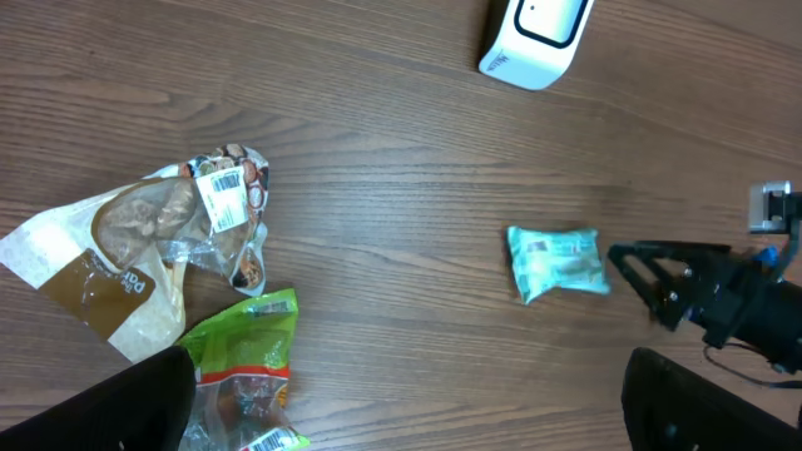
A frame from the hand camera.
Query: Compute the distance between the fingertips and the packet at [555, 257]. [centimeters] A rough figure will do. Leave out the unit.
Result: 43
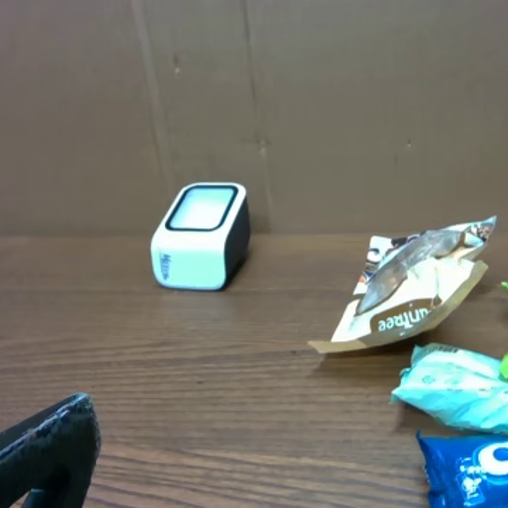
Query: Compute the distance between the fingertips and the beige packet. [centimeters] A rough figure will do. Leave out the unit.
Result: 32
